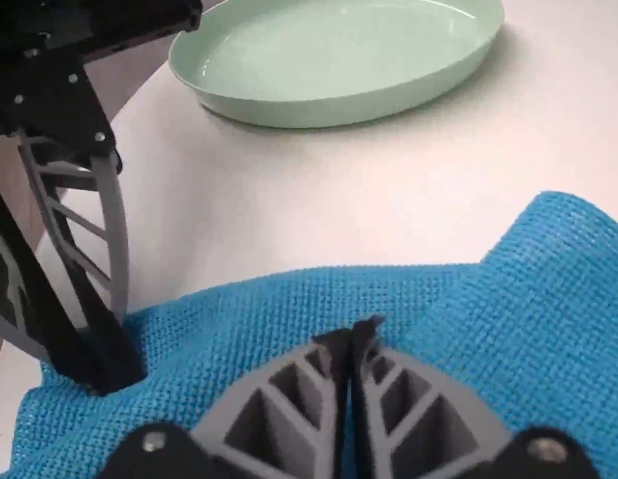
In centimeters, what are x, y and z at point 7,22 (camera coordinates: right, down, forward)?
(-8.4, -5.9, 12.8)

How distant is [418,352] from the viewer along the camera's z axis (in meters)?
0.121

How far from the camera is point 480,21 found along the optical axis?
0.262 m

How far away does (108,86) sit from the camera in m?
2.155

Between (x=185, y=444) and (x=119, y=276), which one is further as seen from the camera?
(x=119, y=276)

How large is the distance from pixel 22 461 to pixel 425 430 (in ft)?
0.316

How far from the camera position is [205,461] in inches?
2.88

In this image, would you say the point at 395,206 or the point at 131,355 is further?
the point at 395,206

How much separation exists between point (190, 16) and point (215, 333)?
104 mm

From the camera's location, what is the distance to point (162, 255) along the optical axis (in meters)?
0.185

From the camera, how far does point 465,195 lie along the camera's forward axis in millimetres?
179

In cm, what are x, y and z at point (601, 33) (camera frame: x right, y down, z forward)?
(16.4, -11.6, 25.1)

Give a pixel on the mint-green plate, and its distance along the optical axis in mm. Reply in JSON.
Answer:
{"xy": [338, 45], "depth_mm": 286}

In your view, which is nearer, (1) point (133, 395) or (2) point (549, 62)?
(1) point (133, 395)

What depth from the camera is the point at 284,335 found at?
13.1cm

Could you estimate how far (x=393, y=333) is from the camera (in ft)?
0.426

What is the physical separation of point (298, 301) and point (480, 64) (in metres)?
0.178

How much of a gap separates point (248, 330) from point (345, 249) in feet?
0.171
